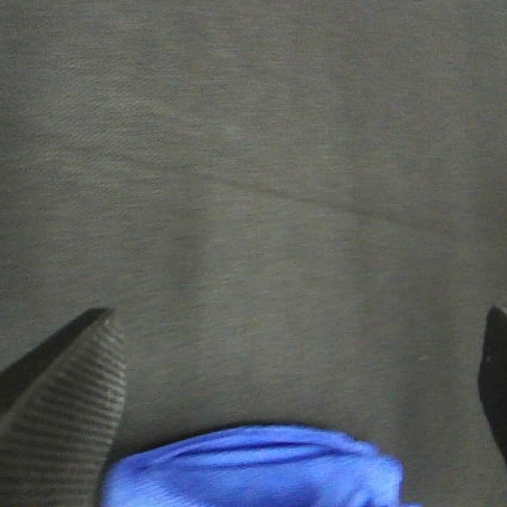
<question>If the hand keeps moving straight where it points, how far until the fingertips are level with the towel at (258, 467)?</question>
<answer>I'd say 5.0 inches.</answer>
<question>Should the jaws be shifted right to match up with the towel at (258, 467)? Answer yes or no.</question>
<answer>No.</answer>
